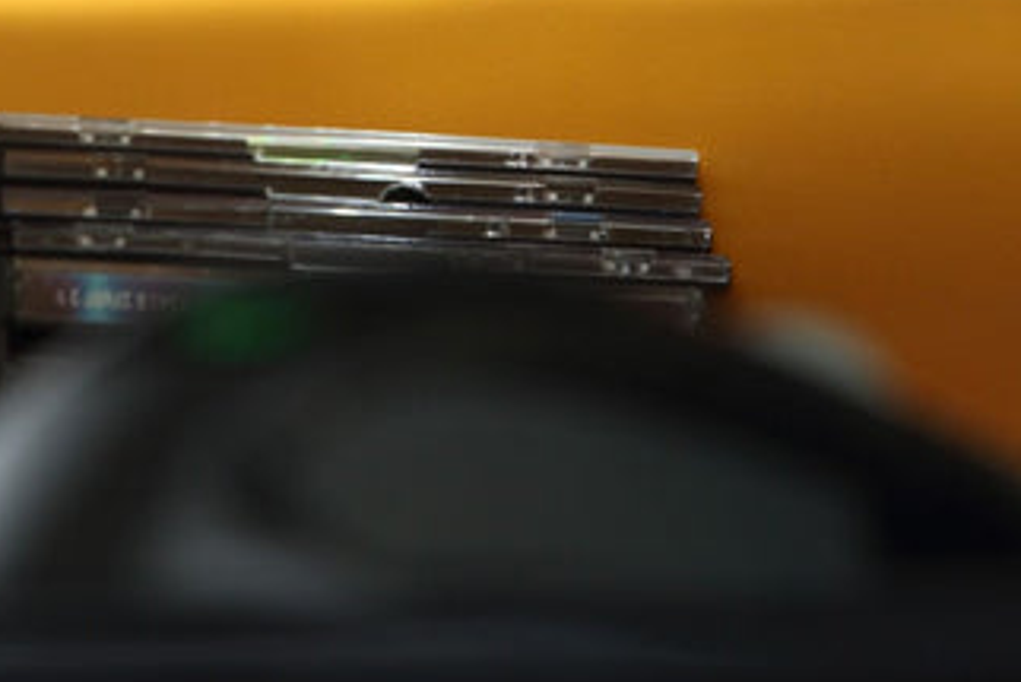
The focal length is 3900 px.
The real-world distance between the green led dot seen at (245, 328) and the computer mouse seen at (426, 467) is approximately 3 centimetres.
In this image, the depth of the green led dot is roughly 40 centimetres.
